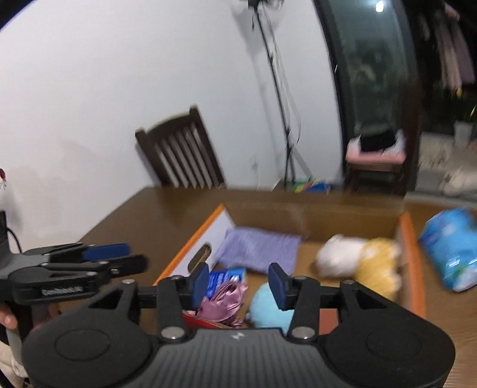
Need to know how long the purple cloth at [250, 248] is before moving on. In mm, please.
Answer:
around 123 mm
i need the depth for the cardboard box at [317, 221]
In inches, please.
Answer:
around 13.8 in
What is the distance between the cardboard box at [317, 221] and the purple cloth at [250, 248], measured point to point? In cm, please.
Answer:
around 11.8 cm
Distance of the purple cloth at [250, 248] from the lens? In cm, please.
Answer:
around 35.5 cm
